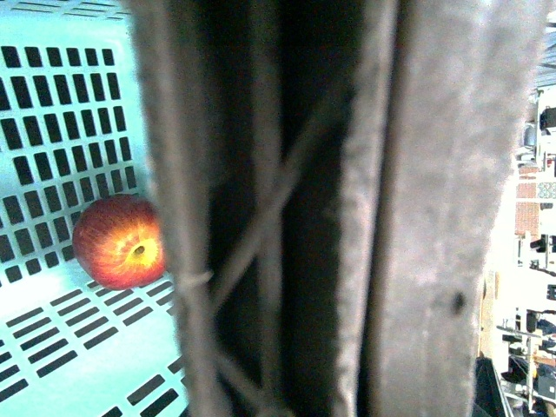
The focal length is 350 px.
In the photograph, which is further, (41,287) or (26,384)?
(41,287)

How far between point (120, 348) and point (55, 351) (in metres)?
0.043

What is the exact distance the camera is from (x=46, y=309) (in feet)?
0.877

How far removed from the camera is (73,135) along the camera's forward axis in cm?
26.2

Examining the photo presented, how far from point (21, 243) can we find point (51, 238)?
0.068ft

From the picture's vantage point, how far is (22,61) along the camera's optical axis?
0.225 metres

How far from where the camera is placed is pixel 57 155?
0.257 metres

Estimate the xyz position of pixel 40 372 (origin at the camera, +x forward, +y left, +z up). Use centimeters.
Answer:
(22.2, 15.4, -10.3)

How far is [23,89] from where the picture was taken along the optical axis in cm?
22.9

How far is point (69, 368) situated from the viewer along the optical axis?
8.91 inches

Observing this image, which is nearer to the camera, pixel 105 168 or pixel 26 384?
pixel 26 384

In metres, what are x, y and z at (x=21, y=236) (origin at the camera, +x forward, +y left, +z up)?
(0.249, 0.186, -0.018)

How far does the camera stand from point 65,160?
26.2 cm

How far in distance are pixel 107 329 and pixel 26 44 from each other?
0.202 m

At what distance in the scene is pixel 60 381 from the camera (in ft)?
0.716

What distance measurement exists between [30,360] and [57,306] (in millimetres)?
50

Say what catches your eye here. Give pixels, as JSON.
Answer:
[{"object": "handles", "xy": [347, 261]}, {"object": "apple", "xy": [120, 242]}]
